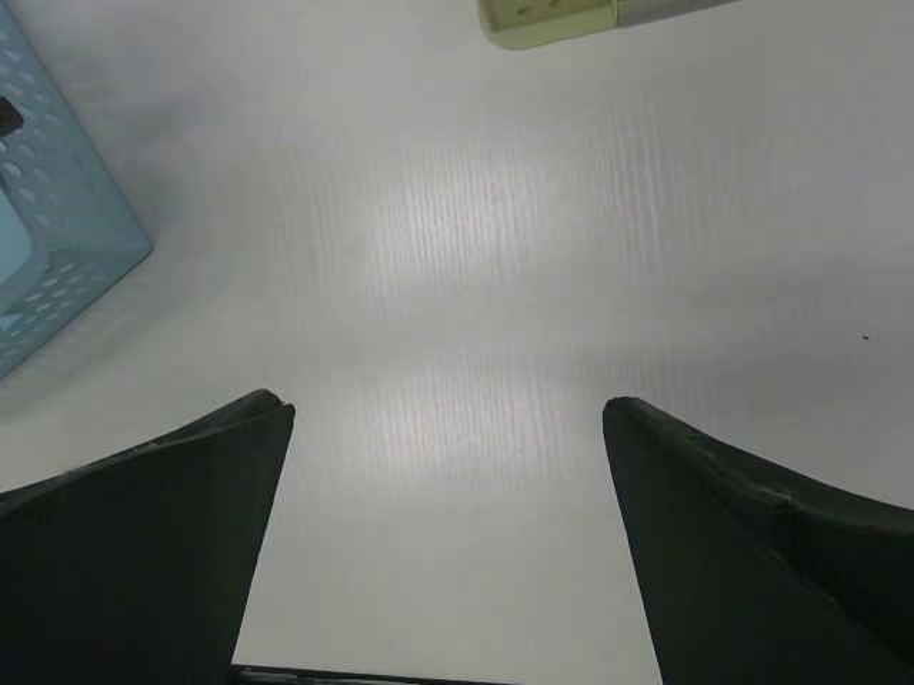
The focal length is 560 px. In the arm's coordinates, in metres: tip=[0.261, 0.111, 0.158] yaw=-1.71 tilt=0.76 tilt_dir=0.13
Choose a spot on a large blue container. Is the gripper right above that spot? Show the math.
Large blue container: at (72, 236)
Going straight down, the gripper lands at: (519, 334)
Offset right in the picture ~ -0.217 m
Offset up in the picture ~ 0.050 m
Picture right, in the arm's axes = (cos(yaw), sin(yaw)) = (cos(-1.71), sin(-1.71)) = (-0.139, -0.990)
Picture up, in the arm's axes = (-sin(yaw), cos(yaw)) = (0.990, -0.139)
Move = offset right * picture right + offset up * picture up = -0.217 * (-0.139, -0.990) + 0.050 * (0.990, -0.139) = (0.080, 0.208) m
Goal = tip + move = (0.261, 0.111) + (0.080, 0.208) = (0.341, 0.319) m
Length of the move = sqrt(0.080**2 + 0.208**2) = 0.223 m
Lined up (within 0.02 m)? 0.223 >= 0.02, so no
